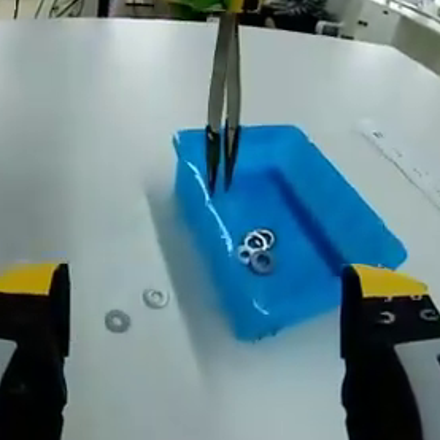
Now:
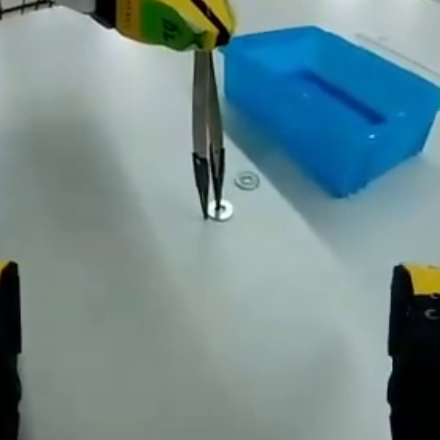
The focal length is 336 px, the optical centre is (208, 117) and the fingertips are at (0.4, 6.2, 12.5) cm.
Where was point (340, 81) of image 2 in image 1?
[306, 197]
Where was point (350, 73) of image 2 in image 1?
[317, 193]
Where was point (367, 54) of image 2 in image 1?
[339, 178]
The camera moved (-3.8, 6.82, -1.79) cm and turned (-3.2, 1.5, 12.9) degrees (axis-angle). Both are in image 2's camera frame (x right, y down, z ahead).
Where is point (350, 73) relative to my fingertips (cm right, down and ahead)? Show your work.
Same point in image 1: (317, 193)
Lens distortion: too large to triangulate
Depth by eye ≈ 29.7 cm
Right of the camera ≈ 13.5 cm
Down from the camera ≈ -4.2 cm
From the fingertips = (right, down, depth) - fingertips = (13.5, -4.2, 29.7) - (0.4, 6.2, 12.5) = (13.1, -10.4, 17.2) cm
Is that point where the fingertips would close? no
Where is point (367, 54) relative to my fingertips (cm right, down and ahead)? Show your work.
Same point in image 1: (339, 178)
Lens distortion: too large to triangulate
Depth by eye ≈ 27.5 cm
Right of the camera ≈ 14.4 cm
Down from the camera ≈ -5.7 cm
From the fingertips = (right, down, depth) - fingertips = (14.4, -5.7, 27.5) - (0.4, 6.2, 12.5) = (14.0, -11.9, 15.0) cm
Is that point where the fingertips would close? no
